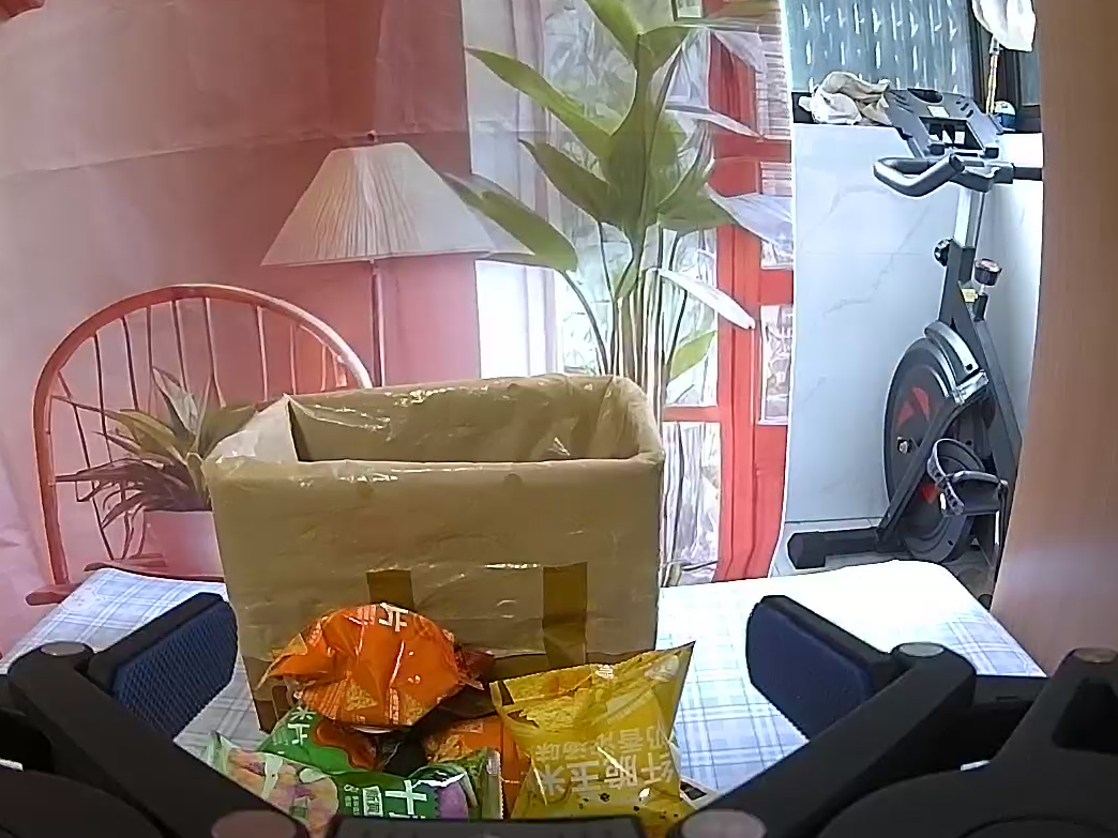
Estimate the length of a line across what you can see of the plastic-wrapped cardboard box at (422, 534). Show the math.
Real size ~ 29.2 cm
Endpoints: (224, 572), (662, 490)
Apparent size = sqrt((662 - 224)**2 + (572 - 490)**2) = 446 px
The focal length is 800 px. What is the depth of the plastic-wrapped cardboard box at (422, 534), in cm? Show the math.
Distance from the camera = focal length * real size / apparent size = 800 * 29.2 / 446 = 52.4 cm
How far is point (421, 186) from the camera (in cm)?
80.6
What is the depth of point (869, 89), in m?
1.617
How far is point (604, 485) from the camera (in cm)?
48.0
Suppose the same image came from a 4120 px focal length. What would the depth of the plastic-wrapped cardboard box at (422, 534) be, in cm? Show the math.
Distance from the camera = focal length * real size / apparent size = 4120 * 29.2 / 446 = 269.7 cm
